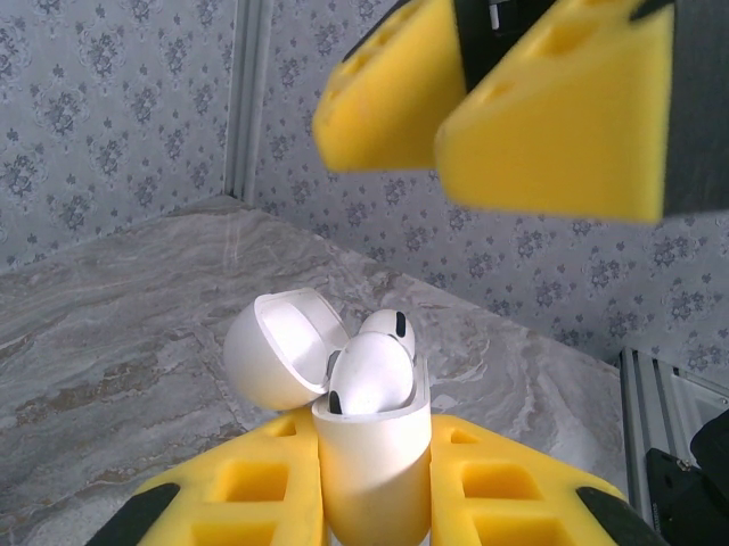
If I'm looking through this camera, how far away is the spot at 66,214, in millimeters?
approx. 574 millimeters
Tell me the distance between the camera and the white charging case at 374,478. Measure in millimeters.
approx. 69 millimeters
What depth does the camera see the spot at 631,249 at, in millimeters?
approx. 631 millimeters
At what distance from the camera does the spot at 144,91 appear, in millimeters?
approx. 604 millimeters
